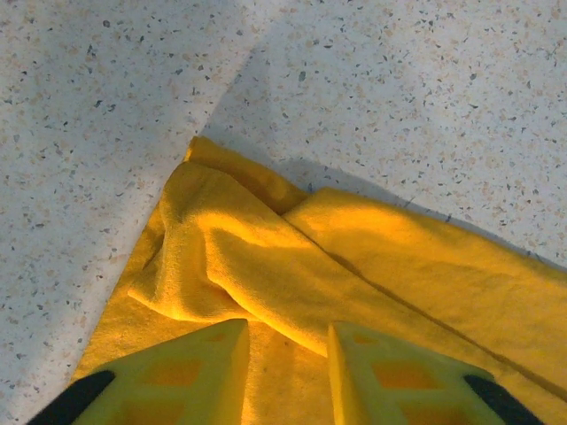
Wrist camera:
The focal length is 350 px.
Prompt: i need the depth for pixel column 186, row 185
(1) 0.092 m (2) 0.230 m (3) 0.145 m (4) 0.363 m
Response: 3

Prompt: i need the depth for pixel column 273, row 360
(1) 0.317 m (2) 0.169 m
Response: 2

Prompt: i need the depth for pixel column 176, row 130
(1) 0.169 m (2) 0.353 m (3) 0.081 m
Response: 1

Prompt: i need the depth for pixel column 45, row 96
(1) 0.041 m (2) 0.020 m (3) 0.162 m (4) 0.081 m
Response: 3

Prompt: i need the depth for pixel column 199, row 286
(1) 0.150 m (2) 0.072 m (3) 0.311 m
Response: 1

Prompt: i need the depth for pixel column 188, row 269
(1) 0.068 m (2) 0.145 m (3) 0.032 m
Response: 2

